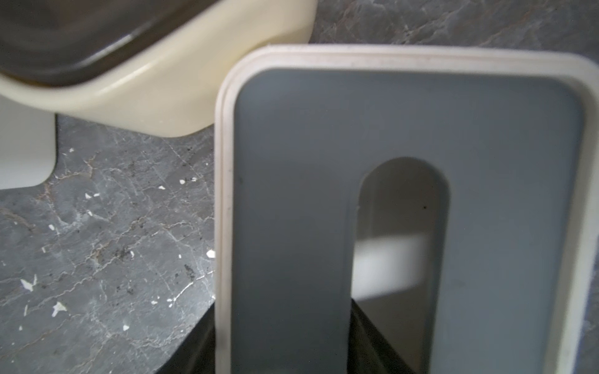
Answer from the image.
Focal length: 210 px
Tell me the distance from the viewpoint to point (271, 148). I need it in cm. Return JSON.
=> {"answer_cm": 6.9}
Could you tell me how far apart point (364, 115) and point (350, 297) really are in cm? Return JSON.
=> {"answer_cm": 5.9}
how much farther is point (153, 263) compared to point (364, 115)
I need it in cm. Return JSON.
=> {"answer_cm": 6.8}
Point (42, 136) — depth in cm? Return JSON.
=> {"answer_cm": 12.2}
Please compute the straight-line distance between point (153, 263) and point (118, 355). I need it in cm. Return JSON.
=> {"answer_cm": 6.8}
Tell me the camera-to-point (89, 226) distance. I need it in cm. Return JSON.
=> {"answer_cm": 13.3}
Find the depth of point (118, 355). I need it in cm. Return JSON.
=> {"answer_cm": 14.3}
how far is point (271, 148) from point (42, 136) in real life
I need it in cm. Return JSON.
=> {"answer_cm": 14.8}
